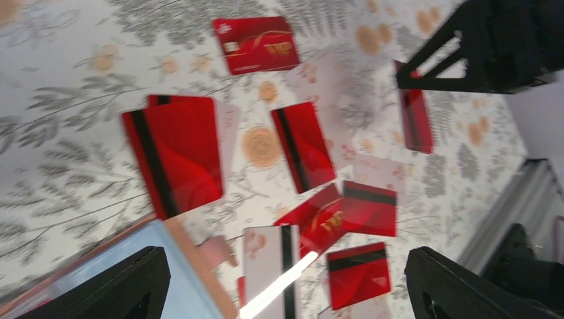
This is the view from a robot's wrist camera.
Using the usual image convention with the origin at the top-left corner, which has a smaller row index: the pale VIP card at (271, 248) or the red VIP card at (257, 44)?
the red VIP card

Treating the image as a 2D array with row 0 at the bottom, is the pale VIP card at (271, 248) in a lower-numbered row than the red VIP card at (257, 44)?
yes

